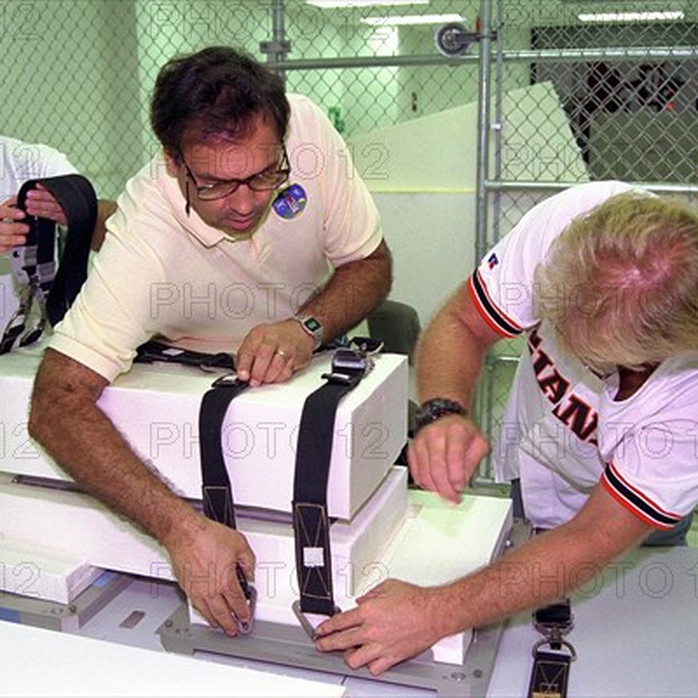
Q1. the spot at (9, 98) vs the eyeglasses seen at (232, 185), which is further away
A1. The spot at (9, 98)

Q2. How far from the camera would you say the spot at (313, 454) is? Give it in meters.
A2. 1.77m

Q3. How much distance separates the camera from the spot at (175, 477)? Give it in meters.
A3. 1.89m

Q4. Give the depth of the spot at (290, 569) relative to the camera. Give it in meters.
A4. 1.83m

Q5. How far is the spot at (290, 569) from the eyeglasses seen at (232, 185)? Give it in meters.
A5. 0.56m

